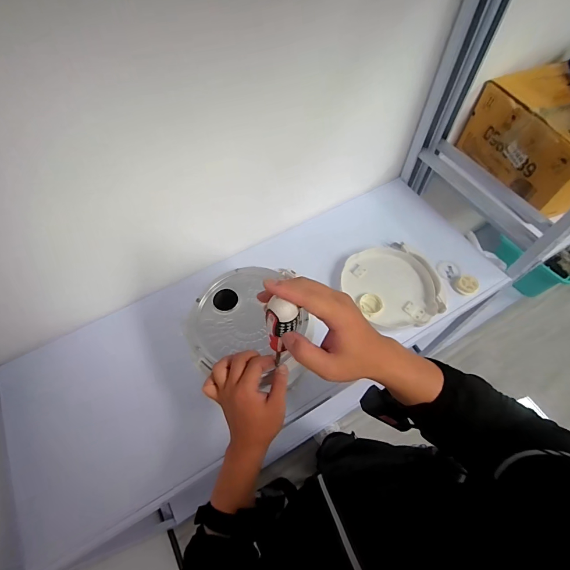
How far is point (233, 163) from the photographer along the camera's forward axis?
770mm

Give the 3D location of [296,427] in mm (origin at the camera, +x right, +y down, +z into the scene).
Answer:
(52, 620, 1434)

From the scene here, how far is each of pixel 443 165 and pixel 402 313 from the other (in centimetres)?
45.1

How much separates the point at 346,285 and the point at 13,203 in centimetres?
68.2

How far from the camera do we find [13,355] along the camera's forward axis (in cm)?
67.0

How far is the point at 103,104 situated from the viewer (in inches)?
24.93

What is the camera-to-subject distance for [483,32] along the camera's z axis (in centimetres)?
64.4

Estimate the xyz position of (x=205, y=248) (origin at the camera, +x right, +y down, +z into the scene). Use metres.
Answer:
(-0.198, -0.091, 0.818)

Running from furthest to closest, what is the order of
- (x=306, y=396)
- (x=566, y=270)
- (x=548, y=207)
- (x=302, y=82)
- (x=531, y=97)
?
1. (x=566, y=270)
2. (x=531, y=97)
3. (x=548, y=207)
4. (x=302, y=82)
5. (x=306, y=396)

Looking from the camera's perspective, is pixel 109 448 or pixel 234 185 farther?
pixel 234 185

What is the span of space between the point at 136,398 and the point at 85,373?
0.115 meters

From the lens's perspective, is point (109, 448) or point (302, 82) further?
point (302, 82)

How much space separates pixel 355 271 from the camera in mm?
789

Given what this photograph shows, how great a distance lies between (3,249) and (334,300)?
2.147 ft

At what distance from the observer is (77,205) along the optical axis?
2.229ft

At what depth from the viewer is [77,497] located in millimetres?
601

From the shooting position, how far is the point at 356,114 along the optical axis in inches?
30.79

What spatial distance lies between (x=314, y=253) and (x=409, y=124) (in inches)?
17.20

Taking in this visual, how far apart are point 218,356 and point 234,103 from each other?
1.816ft

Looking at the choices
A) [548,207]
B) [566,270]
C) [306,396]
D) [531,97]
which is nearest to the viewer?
[306,396]

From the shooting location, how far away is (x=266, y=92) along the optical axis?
28.06 inches

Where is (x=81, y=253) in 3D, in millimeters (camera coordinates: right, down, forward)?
(-438, -68, 708)

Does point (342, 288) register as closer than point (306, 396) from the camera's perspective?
No
